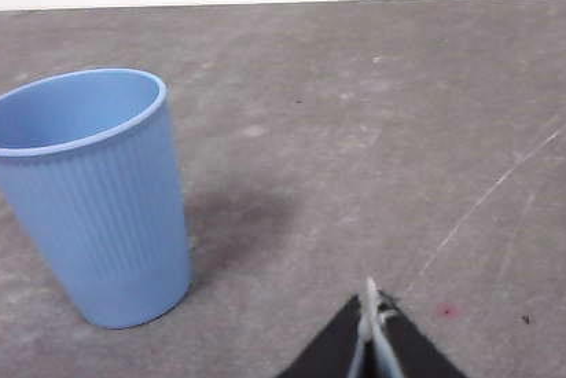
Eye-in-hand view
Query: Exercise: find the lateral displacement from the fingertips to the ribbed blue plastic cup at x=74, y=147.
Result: left by 11 cm
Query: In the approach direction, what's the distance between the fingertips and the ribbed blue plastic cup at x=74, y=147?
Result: 12 cm
